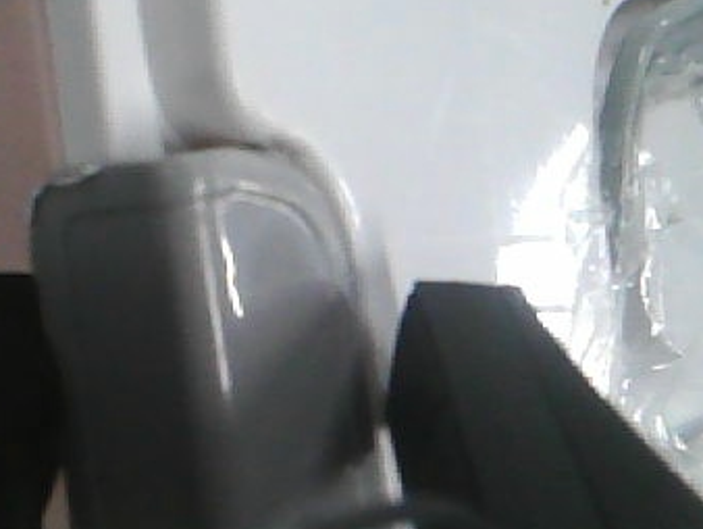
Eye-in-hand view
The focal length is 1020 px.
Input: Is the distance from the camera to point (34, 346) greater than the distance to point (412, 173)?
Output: No.
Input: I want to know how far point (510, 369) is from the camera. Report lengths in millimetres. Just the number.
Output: 97
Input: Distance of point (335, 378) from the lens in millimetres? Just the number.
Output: 112
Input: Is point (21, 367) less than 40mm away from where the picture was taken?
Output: No.
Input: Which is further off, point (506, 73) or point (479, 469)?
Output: point (506, 73)
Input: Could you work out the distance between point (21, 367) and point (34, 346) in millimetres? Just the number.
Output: 3
